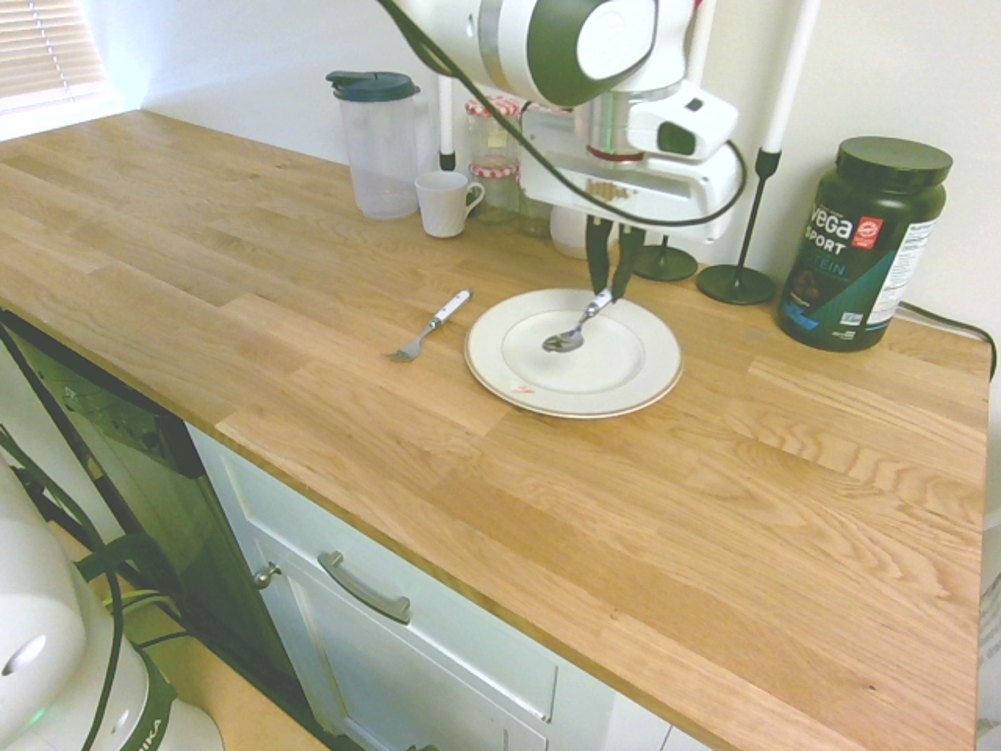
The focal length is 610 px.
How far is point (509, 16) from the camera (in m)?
0.365
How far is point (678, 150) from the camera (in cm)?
46.1
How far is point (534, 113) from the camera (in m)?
0.547
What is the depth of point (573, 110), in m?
0.522
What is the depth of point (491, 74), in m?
0.410
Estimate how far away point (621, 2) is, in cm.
36.5
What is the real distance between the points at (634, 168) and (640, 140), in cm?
4.4
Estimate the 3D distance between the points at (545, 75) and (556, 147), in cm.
16.8
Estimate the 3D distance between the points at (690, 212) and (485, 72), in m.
0.201
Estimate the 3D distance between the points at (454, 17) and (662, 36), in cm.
14.4
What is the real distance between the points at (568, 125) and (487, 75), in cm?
12.3
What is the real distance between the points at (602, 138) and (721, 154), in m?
0.091
